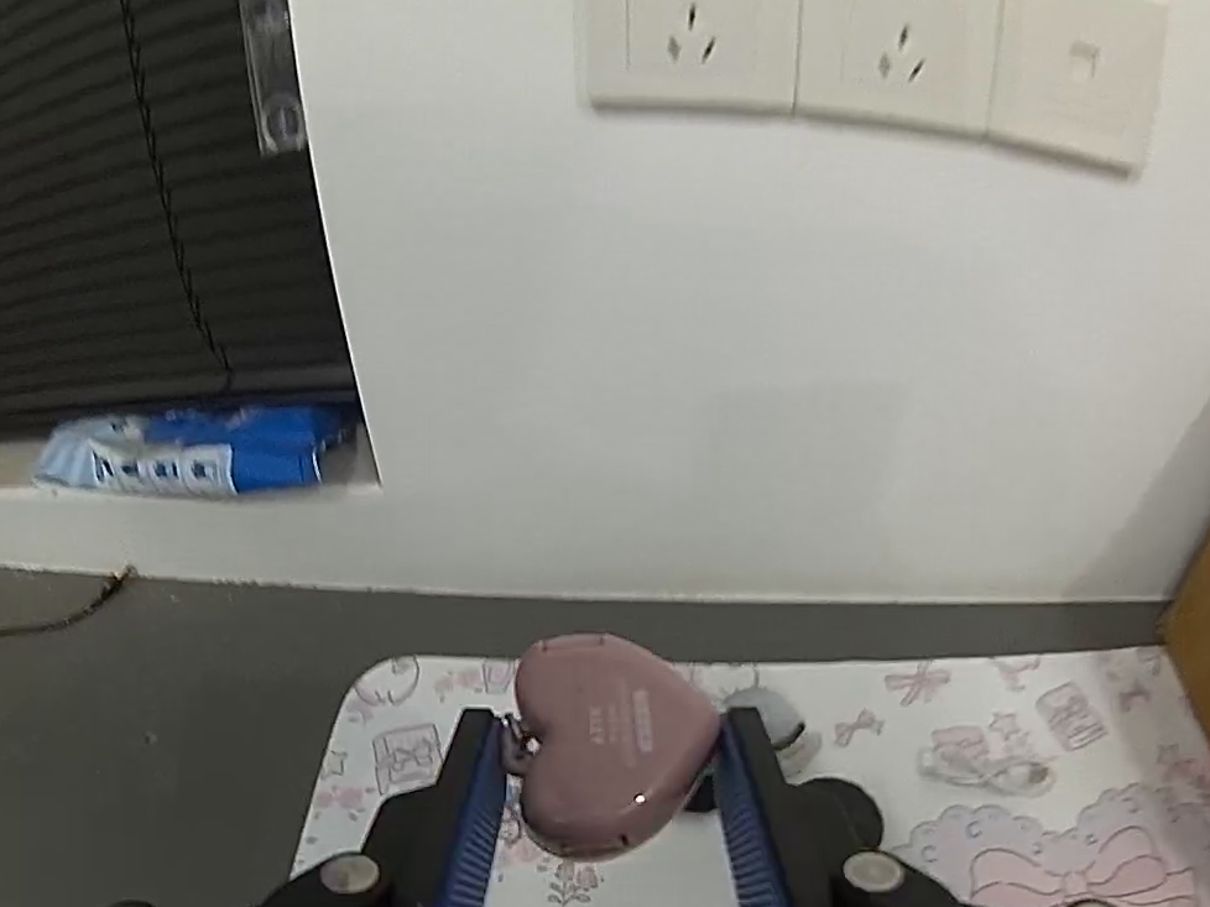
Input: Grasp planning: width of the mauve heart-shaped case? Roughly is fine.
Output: ~28 mm
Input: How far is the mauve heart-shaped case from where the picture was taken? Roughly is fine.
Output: ~113 mm
